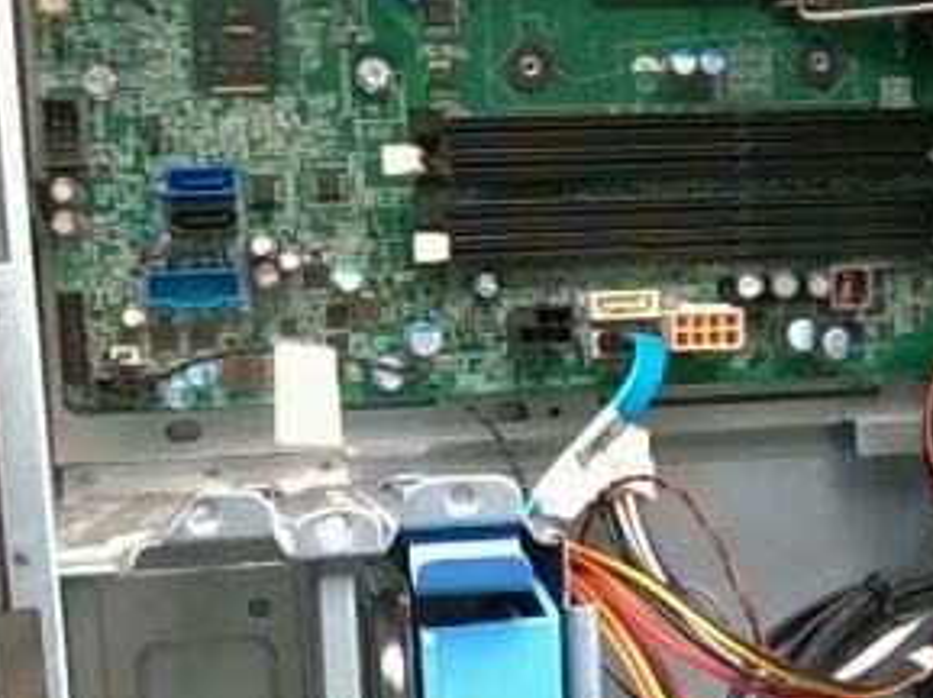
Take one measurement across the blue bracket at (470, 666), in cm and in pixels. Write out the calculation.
True size ≈ 2.2 cm
Opposite edges: (420, 670), (564, 659)
Size in the image = √((564 - 420)² + (670 - 659)²) = 144 px
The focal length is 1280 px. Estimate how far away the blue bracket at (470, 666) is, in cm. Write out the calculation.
Distance = focal length × true size / size in the image = 1280 × 2.2 / 144 = 19.6 cm
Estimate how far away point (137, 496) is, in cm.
32.0
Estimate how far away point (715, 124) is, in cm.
32.1
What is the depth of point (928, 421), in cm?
32.6
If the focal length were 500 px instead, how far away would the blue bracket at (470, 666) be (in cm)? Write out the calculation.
Distance = focal length × true size / size in the image = 500 × 2.2 / 144 = 7.6 cm
